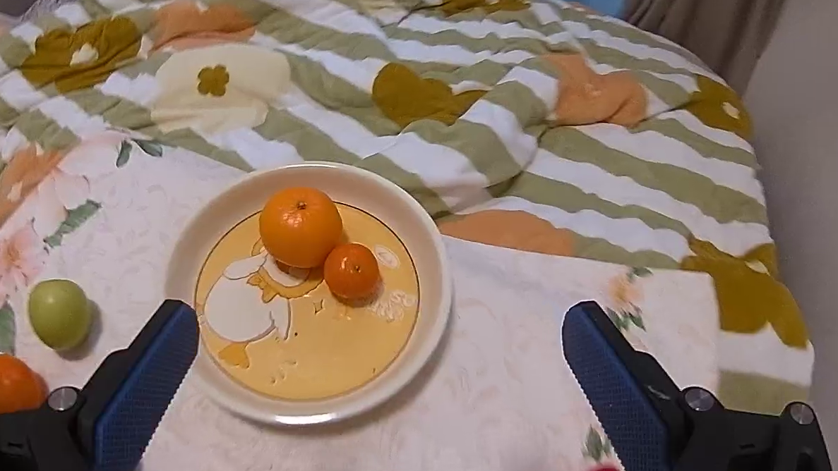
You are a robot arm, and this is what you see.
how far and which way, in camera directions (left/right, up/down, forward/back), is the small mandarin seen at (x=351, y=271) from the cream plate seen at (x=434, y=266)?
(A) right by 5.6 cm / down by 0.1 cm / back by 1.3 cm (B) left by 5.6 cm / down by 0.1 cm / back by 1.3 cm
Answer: B
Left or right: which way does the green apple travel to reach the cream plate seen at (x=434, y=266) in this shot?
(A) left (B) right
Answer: B
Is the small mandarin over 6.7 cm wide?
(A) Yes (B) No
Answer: B
